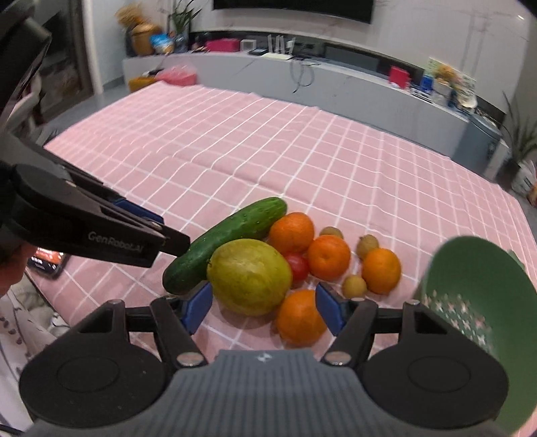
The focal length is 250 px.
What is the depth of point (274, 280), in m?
0.186
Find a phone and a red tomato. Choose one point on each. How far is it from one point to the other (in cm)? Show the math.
Phone: at (49, 263), depth ≈ 21.7 cm
Red tomato: at (297, 261), depth ≈ 23.5 cm
Difference in the image plane ≈ 29.0 cm
Depth difference = 23.5 - 21.7 = 1.8 cm
Straight-line distance = √(difference in the image plane² + depth difference²) = √(29.0² + 1.8²) = 29.1 cm
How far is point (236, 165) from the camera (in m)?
0.368
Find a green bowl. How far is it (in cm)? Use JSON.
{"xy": [472, 282], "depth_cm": 20.7}
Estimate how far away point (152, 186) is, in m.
0.331
